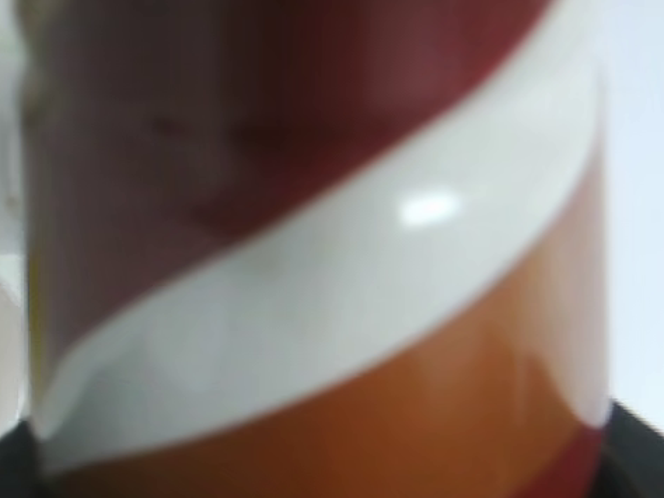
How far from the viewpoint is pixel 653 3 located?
45.2 centimetres

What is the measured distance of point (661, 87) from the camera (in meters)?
0.450

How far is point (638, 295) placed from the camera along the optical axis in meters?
0.469

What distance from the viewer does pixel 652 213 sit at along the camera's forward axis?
1.507 feet

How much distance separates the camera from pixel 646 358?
47.3cm

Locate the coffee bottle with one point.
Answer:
(320, 264)

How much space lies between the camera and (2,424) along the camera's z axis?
0.747 feet

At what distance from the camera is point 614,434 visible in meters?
0.085

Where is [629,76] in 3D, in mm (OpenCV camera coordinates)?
(194, -112, 449)

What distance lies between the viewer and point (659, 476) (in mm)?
76
